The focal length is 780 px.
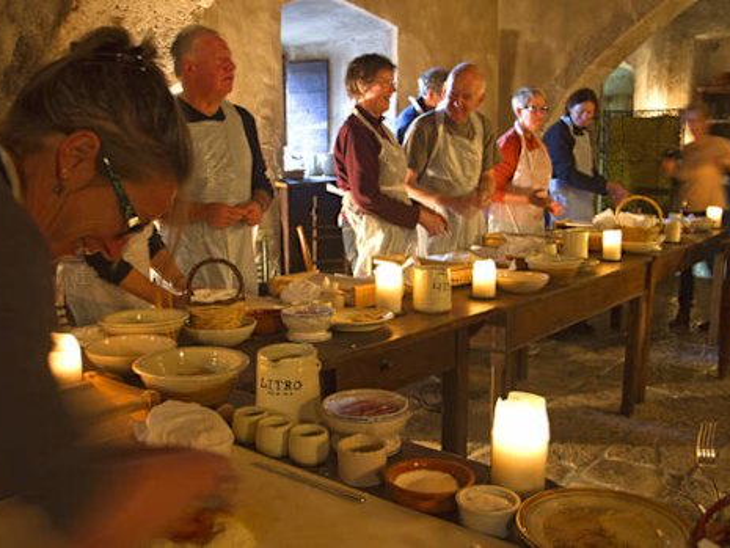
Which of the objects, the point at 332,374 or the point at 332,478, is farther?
the point at 332,374

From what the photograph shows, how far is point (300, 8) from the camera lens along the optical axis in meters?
6.45

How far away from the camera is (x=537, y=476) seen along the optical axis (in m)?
1.37

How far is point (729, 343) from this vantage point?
4.67 metres

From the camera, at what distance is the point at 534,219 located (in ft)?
17.2

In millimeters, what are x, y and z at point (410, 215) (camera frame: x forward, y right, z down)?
(4032, 236, -301)

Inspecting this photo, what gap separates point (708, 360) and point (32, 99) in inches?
192

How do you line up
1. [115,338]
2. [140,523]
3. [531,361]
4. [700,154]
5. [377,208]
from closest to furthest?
[140,523] → [115,338] → [377,208] → [531,361] → [700,154]

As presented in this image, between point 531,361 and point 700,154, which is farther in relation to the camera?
point 700,154

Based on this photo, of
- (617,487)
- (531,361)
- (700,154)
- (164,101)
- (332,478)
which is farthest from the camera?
(700,154)

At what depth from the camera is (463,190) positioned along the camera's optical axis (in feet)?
15.1

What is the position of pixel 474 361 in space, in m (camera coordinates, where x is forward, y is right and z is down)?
(5.06, 0.71, 0.57)

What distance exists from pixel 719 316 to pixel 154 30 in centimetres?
392

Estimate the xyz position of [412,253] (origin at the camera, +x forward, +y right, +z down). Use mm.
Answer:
(4212, 255, -110)

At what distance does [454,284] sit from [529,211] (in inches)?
87.1

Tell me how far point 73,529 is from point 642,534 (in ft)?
2.72

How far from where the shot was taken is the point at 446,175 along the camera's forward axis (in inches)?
178

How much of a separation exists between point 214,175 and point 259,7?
89.7 inches

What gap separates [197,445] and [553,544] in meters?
0.62

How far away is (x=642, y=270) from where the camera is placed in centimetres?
398

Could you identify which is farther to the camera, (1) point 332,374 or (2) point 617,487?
(2) point 617,487

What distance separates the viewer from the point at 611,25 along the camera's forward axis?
24.8 feet

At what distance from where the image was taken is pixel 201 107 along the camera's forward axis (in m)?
3.27
